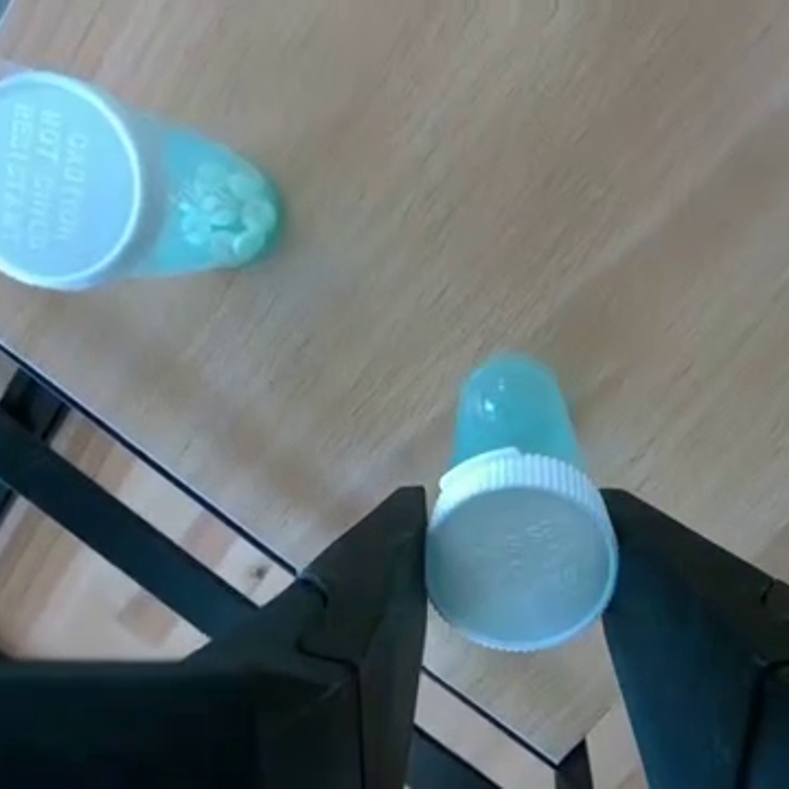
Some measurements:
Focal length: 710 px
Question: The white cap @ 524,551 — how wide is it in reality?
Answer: About 2.3 centimetres, judging by the image.

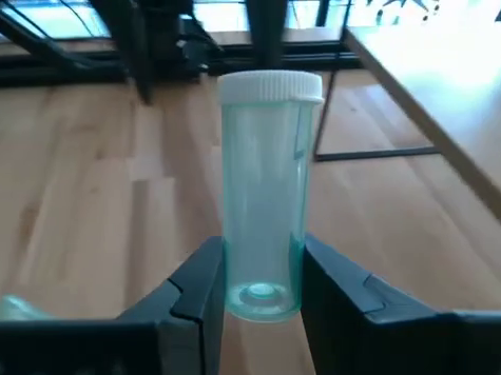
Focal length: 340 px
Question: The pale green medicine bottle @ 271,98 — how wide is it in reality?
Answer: About 2.3 centimetres, judging by the image.

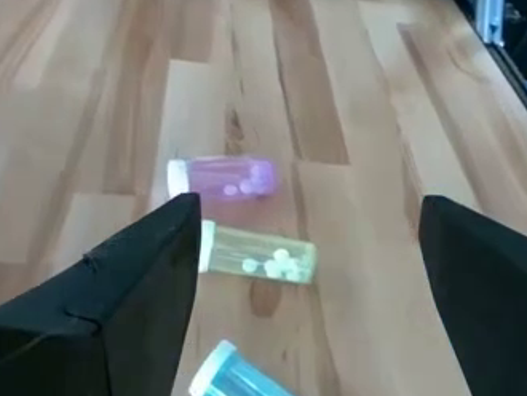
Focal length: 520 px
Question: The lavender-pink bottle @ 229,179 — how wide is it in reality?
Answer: About 2.6 centimetres, judging by the image.

